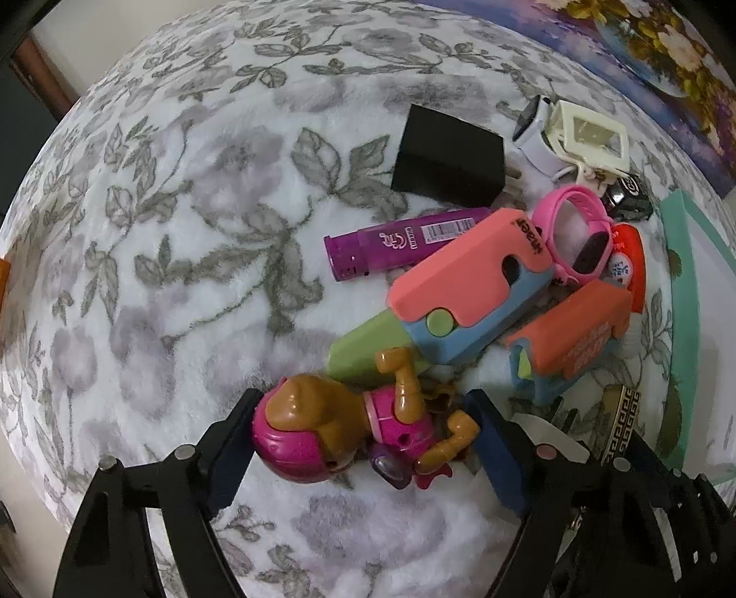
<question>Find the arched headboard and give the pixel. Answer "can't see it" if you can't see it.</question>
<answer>can't see it</answer>
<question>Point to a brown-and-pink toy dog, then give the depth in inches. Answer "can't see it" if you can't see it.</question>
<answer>(344, 425), 3.4 inches</answer>
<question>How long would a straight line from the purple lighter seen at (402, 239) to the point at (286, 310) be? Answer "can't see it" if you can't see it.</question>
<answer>I'd say 2.3 inches.</answer>
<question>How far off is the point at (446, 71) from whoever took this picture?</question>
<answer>Estimated at 6.9 inches.</answer>
